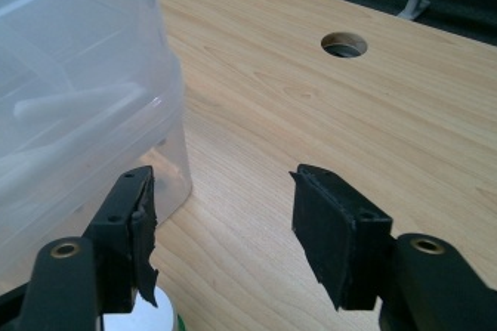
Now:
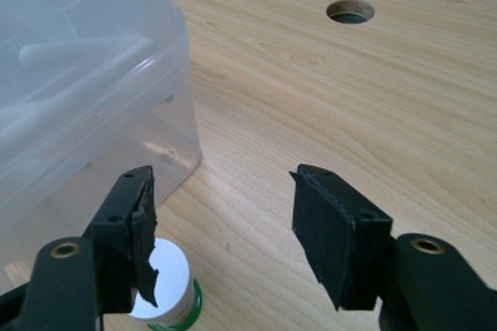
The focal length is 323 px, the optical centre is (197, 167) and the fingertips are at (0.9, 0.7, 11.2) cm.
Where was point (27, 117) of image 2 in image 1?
[22, 168]
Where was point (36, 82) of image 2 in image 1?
[30, 134]
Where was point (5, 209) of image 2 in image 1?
out of view
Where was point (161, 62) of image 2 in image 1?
[157, 109]
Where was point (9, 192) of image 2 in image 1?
out of view
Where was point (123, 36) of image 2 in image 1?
[118, 85]
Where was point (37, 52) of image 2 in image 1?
[32, 107]
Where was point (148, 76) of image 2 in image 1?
[143, 122]
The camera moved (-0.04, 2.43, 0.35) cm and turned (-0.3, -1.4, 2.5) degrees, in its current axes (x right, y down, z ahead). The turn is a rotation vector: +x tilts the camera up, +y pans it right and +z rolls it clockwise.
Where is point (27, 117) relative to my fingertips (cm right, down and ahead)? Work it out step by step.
Match in image 1: (22, 168)
Lens distortion: small
With the camera's turn undone = (22, 168) rotated by (0.3, 1.4, -2.5) degrees = (32, 174)
Parallax in y = 174 - 117 = 57 px
Pixels from centre = 174 - 167 = 7 px
Depth = (focal length * move down - pixels from centre * move ahead) / parallax = (323 * 2.43 - 7 * 0.35) / 57 = (784.89 - 2.45) / 57 = 782.44 / 57 = 13.7 cm
Right of the camera = (x - centre x) * depth / focal length = (27 - 197) * 13.7 / 323 = -7.2 cm
Down from the camera = (y - centre y) * depth / focal length = (117 - 167) * 13.7 / 323 = -2.1 cm
Offset = (right, down, depth) - fingertips = (-7.2, -2.1, 13.7) - (0.9, 0.7, 11.2) = (-8.1, -2.8, 2.5) cm
Between the fingers? no
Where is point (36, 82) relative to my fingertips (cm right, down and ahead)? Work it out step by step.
Match in image 1: (30, 134)
Lens distortion: small
With the camera's turn undone = (30, 134) rotated by (0.3, 1.4, -2.5) degrees = (39, 140)
Parallax in y = 140 - 82 = 58 px
Pixels from centre = 140 - 167 = -27 px
Depth = (focal length * move down - pixels from centre * move ahead) / parallax = (323 * 2.43 - (-27) * 0.35) / 58 = (784.89 - (-9.45)) / 58 = 794.34 / 58 = 13.7 cm
Right of the camera = (x - centre x) * depth / focal length = (36 - 197) * 13.7 / 323 = -6.8 cm
Down from the camera = (y - centre y) * depth / focal length = (82 - 167) * 13.7 / 323 = -3.6 cm
Offset = (right, down, depth) - fingertips = (-6.8, -3.6, 13.7) - (0.9, 0.7, 11.2) = (-7.7, -4.3, 2.5) cm
Between the fingers? no
